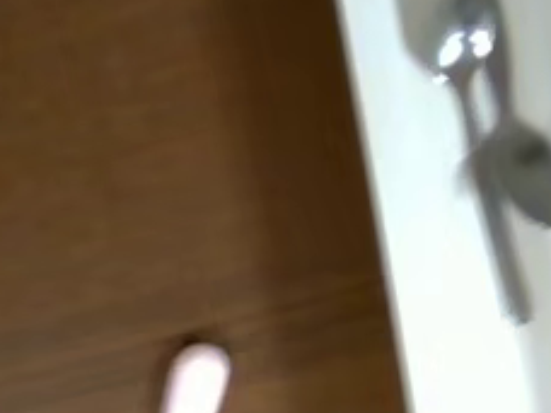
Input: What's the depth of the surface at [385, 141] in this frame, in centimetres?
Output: About 27 cm.
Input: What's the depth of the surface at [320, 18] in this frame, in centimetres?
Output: About 31 cm.
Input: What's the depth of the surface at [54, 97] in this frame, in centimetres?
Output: About 30 cm.
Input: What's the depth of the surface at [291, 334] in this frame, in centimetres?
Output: About 32 cm.
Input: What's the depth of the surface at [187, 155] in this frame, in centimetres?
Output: About 31 cm.
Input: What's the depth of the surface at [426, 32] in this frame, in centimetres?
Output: About 31 cm.
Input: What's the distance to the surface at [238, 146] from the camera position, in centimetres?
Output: About 31 cm.
